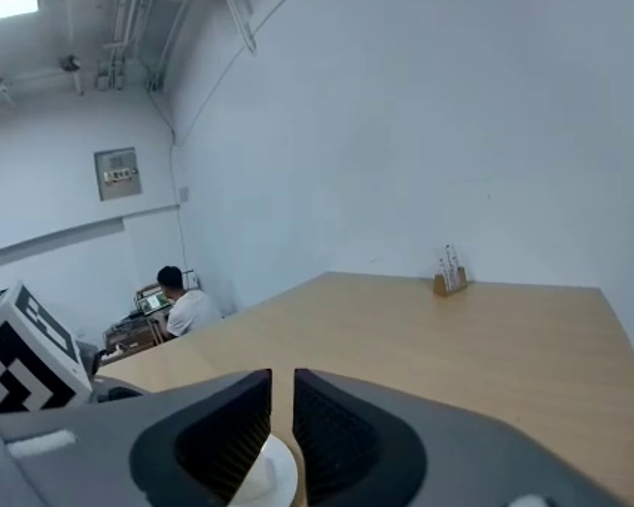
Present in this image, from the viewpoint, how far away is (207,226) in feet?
5.75

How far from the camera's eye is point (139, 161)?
1.66 m

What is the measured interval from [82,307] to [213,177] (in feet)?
5.72

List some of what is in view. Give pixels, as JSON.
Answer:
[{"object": "plate", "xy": [258, 500]}]

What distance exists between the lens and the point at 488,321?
41.3cm

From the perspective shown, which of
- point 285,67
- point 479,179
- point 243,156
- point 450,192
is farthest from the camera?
point 243,156

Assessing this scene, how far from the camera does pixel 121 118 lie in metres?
1.48

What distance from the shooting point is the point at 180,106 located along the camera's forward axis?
1.58 m

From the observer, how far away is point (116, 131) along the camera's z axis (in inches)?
57.94

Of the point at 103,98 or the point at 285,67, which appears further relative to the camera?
the point at 103,98

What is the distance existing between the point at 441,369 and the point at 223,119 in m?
1.56

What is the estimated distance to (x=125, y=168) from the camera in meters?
1.58

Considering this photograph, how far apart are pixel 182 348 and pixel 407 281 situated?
2.332 feet

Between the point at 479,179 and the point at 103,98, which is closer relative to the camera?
the point at 479,179

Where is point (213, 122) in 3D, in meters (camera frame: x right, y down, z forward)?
(-0.677, -0.899, 1.306)

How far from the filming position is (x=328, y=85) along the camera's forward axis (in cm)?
73.8

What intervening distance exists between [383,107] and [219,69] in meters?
1.16

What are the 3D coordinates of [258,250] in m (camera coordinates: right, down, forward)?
(-0.353, -0.019, 1.323)
